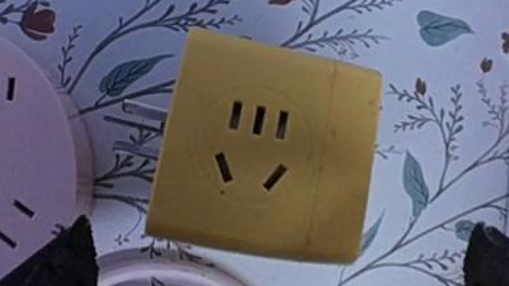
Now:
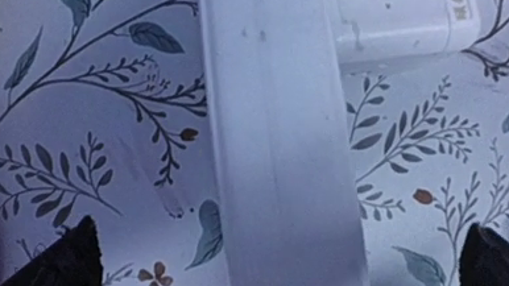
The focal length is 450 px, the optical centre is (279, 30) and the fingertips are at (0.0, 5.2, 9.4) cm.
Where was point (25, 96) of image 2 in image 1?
[358, 275]
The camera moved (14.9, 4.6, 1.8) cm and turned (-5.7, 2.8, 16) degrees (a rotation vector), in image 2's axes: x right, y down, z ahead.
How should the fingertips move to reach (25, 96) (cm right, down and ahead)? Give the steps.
Same point in image 1: (358, 275)
Lens distortion: too large to triangulate
Depth ≈ 15.7 cm
Right of the camera ≈ -10.0 cm
Down from the camera ≈ 2.6 cm
From the fingertips = (right, down, depth) − fingertips = (-10.0, 2.6, 15.7) − (0.0, 5.2, 9.4) = (-10.0, -2.6, 6.3) cm
Is that point where the fingertips would close? no
